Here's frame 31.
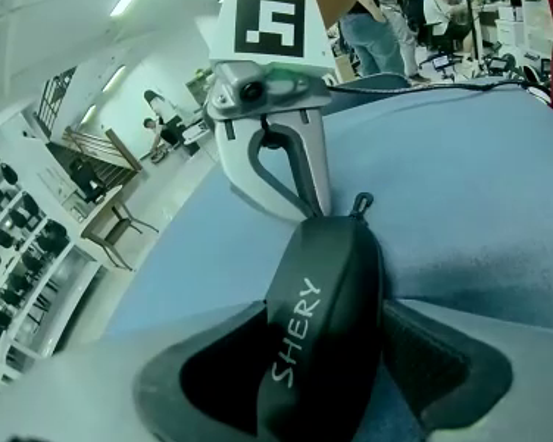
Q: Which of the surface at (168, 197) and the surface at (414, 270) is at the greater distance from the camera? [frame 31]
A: the surface at (168, 197)
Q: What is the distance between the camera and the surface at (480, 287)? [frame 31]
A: 10.1 cm
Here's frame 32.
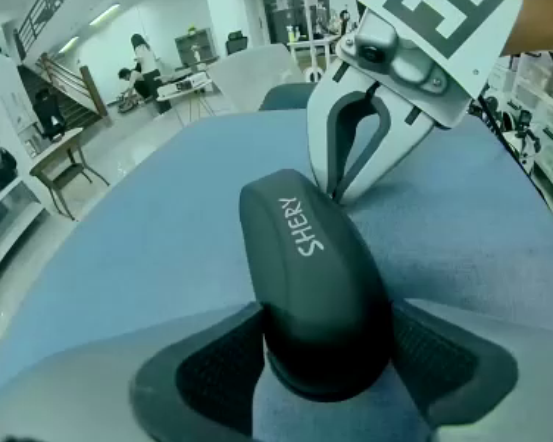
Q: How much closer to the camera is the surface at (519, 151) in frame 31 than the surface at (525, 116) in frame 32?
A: 56.3 cm
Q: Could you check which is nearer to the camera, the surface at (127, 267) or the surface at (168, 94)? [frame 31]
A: the surface at (127, 267)
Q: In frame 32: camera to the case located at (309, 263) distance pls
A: 11.1 cm
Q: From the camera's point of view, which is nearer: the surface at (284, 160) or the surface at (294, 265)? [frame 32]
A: the surface at (294, 265)
